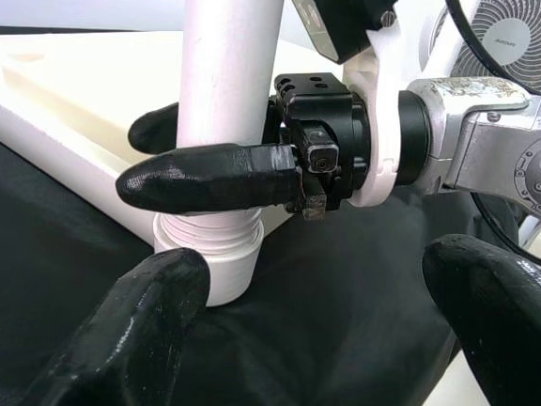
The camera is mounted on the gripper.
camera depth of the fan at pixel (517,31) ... 59 cm.
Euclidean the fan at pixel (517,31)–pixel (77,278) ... 70 cm.
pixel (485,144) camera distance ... 17 cm.
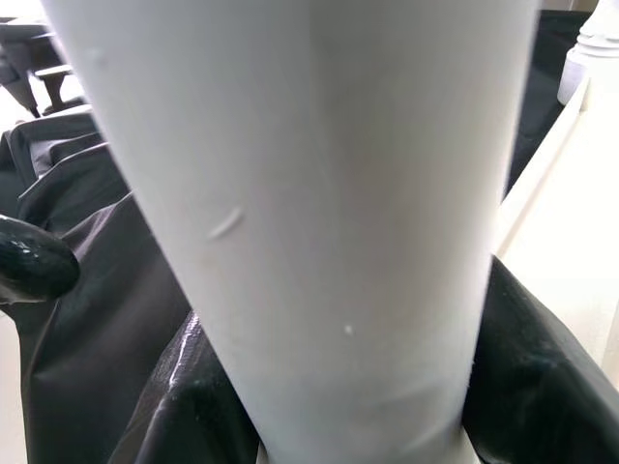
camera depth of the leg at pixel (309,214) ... 5 cm.
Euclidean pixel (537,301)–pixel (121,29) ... 7 cm.
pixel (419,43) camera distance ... 4 cm.
